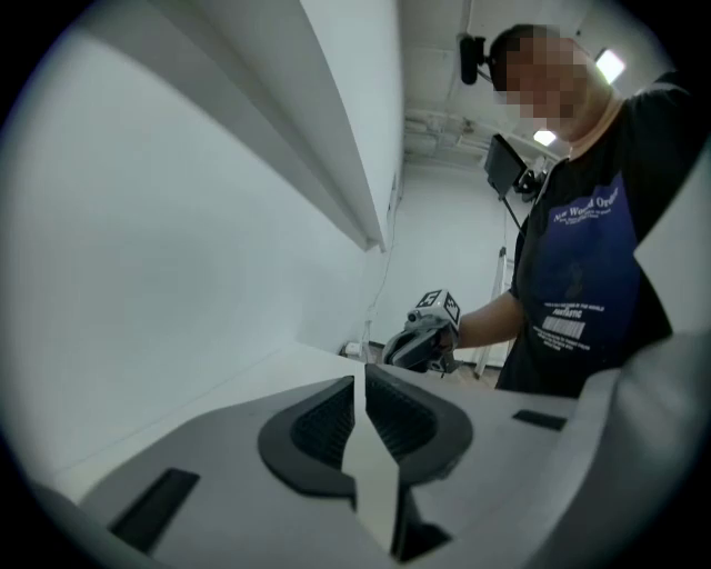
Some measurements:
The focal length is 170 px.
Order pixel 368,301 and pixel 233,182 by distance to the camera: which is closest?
Pixel 233,182 is closest.

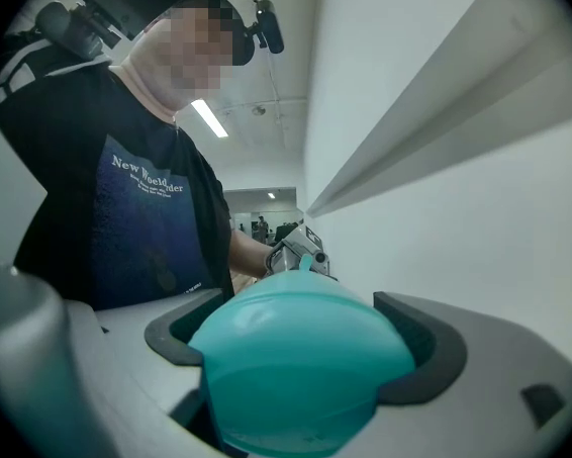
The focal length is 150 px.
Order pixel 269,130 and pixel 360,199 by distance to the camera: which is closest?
Pixel 360,199 is closest.

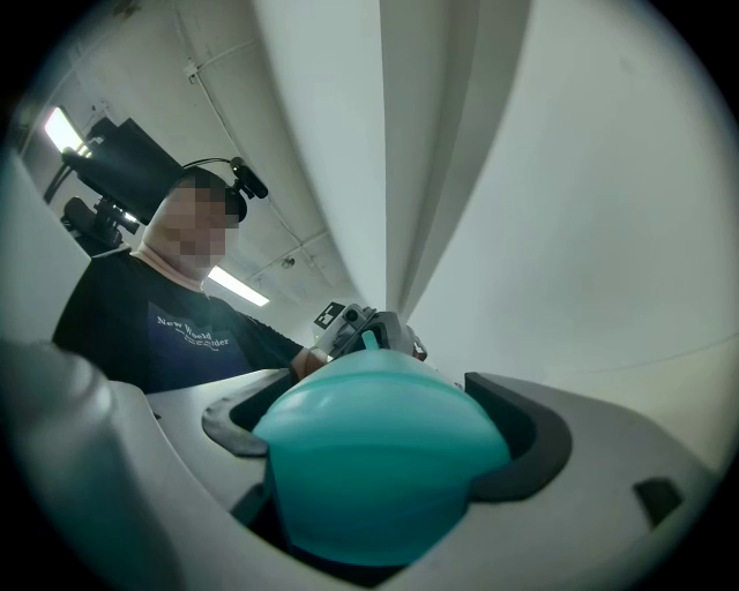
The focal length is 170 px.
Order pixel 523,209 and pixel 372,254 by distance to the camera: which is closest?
Pixel 523,209 is closest.

